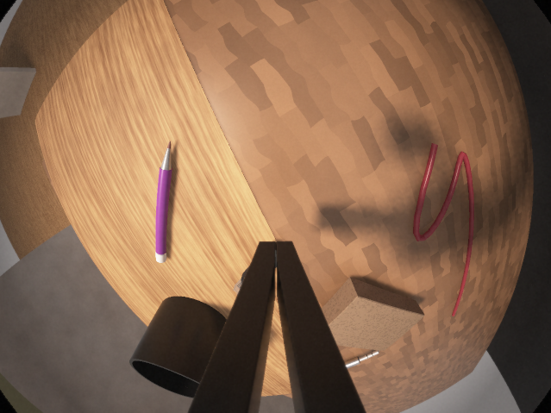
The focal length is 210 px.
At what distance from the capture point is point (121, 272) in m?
0.174

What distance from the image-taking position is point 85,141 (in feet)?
0.408

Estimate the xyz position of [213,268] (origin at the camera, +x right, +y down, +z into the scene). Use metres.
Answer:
(-0.053, 0.053, 0.164)

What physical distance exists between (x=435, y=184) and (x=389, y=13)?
14.1 centimetres

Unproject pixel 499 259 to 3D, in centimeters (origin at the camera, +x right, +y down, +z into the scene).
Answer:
(33.1, 7.8, 16.5)

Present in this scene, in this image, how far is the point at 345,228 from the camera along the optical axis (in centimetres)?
14.9

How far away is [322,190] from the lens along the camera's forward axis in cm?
13.9

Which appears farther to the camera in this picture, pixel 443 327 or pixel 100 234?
pixel 443 327

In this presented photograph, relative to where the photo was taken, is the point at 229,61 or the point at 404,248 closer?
the point at 229,61

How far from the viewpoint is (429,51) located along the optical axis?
0.311 ft

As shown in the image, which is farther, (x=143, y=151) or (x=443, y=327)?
(x=443, y=327)

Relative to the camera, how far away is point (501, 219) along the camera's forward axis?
14.3cm

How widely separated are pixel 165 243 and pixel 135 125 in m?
0.097

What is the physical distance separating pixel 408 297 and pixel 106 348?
2.028ft

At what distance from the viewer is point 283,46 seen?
104 millimetres

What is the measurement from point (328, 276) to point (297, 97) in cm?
14.0

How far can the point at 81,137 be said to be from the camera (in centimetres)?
12.3

